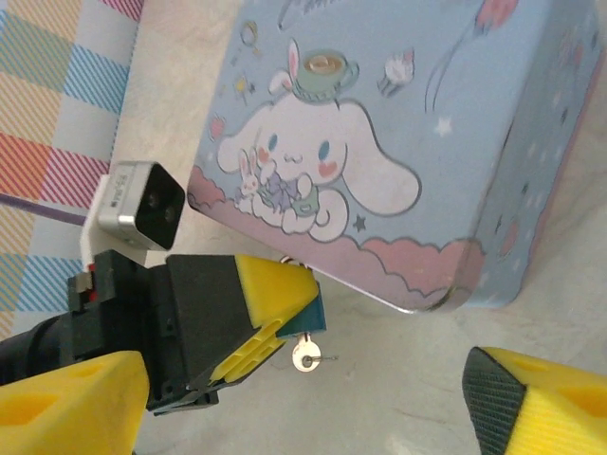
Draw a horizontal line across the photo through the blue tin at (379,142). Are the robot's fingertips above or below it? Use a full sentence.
In the photo, the robot's fingertips are below the blue tin at (379,142).

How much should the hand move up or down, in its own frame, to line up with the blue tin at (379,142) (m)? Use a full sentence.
The TCP, moving up or down in the end effector's frame to center on the blue tin at (379,142), needs to go 0.042m up.

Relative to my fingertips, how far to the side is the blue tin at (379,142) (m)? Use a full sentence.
The horizontal offset in the image from the tool tip to the blue tin at (379,142) is 0.027m right.

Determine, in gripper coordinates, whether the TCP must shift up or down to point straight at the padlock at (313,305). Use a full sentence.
In the tool frame, pointing straight at the padlock at (313,305) requires the gripper to move down.

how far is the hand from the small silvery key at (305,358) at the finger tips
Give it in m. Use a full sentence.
The Euclidean distance from the gripper fingertips to the small silvery key at (305,358) is 0.084m.

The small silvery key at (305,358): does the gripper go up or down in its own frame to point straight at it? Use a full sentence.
In the end effector's frame, pointing straight at the small silvery key at (305,358) requires the gripper to move down.

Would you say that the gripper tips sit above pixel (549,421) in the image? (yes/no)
Yes.

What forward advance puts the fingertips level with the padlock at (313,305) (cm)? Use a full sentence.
Along the tool axis, the padlock at (313,305) sits beyond the tool tip by 7.5cm.

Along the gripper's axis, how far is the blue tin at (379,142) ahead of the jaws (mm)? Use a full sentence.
Ignoring sideways offset, the blue tin at (379,142) is ahead of the fingertips along the tool axis by 64mm.

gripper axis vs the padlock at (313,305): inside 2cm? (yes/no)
No.

